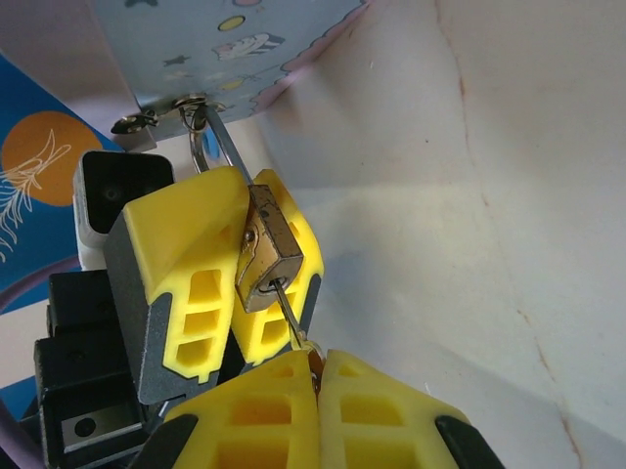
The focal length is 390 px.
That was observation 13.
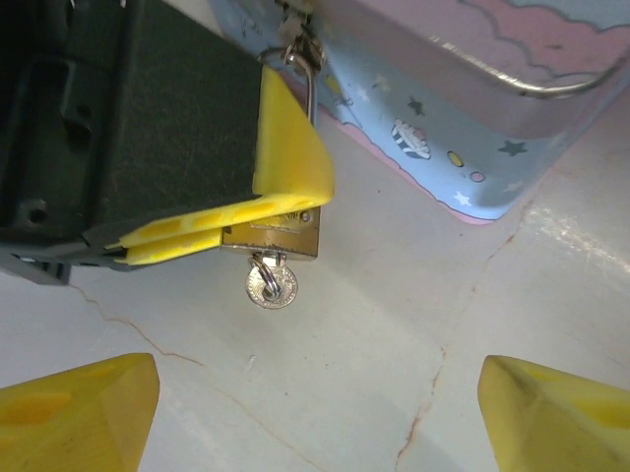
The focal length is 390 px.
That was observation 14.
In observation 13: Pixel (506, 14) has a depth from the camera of 6.0 cm.
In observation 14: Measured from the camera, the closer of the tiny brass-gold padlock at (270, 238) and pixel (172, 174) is pixel (172, 174).
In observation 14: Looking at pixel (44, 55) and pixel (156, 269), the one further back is pixel (156, 269).
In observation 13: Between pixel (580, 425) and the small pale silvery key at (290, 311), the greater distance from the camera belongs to the small pale silvery key at (290, 311).
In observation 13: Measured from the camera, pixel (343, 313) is 20.3 cm away.
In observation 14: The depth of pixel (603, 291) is 12.7 cm.
